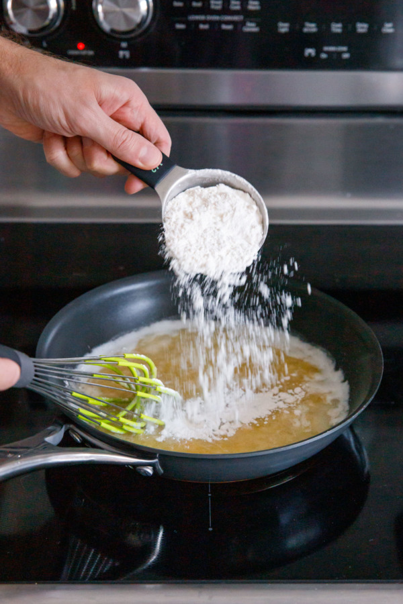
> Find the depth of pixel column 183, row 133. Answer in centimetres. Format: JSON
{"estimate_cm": 71.5}
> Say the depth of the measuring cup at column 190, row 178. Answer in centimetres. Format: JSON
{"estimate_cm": 60.9}
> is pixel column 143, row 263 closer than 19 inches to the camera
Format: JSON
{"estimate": false}
